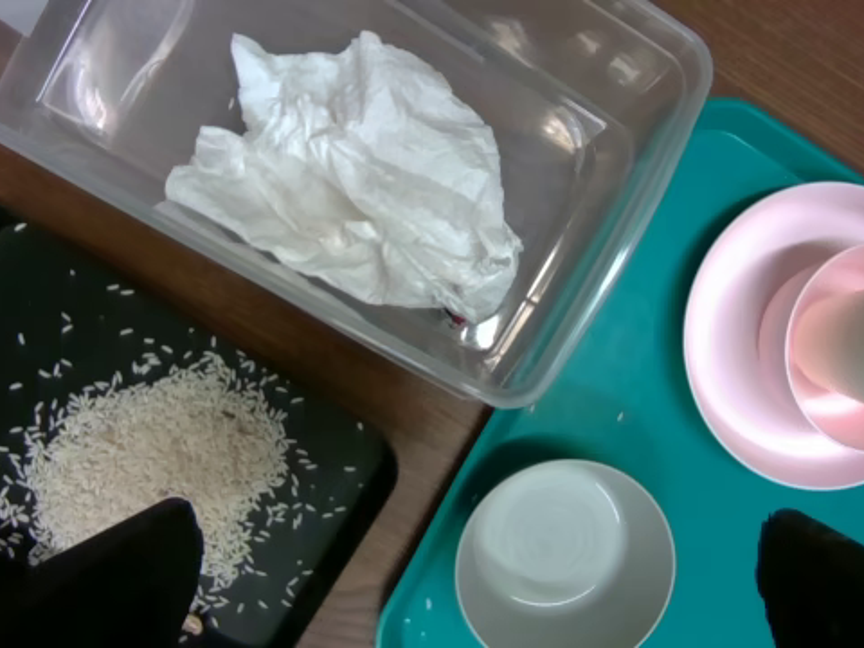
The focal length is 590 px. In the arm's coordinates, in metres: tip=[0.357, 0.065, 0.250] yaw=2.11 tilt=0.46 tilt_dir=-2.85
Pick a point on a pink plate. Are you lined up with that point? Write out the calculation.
Pink plate: pixel (823, 216)
Where the gripper would land: (427, 376)
Offset right in the picture ≈ 0.243 m
Offset up in the picture ≈ 0.100 m
Picture right, in the arm's axes = (cos(yaw), sin(yaw)) = (cos(2.11), sin(2.11)) = (-0.513, 0.858)
Picture up, in the arm's axes = (-sin(yaw), cos(yaw)) = (-0.858, -0.513)
Move = offset right × picture right + offset up × picture up = 0.243 × (-0.513, 0.858) + 0.100 × (-0.858, -0.513) = (-0.210, 0.157) m
New position = tip + move = (0.357, 0.065) + (-0.210, 0.157) = (0.147, 0.222) m
Length of the move = √((-0.210)² + 0.157²) = 0.262 m
Lined up (within 0.02 m)? 0.262 ≥ 0.02, so no
